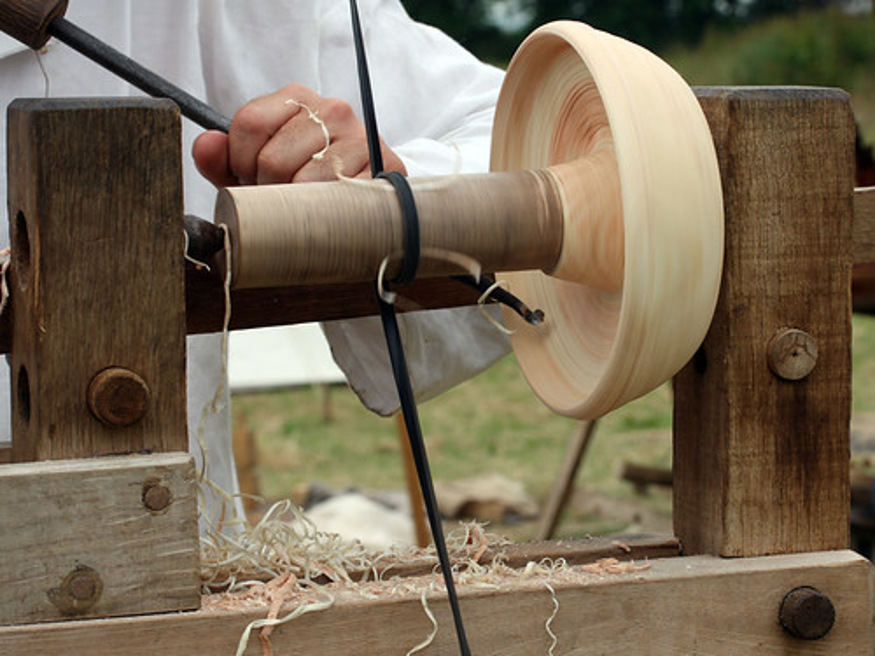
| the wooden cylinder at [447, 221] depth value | 94.2 centimetres |
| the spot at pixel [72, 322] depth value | 91.9 centimetres |
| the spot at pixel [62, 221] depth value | 91.2 centimetres |
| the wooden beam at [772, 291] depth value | 101.1 centimetres |
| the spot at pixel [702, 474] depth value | 104.8 centimetres |
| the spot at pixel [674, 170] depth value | 90.1 centimetres |
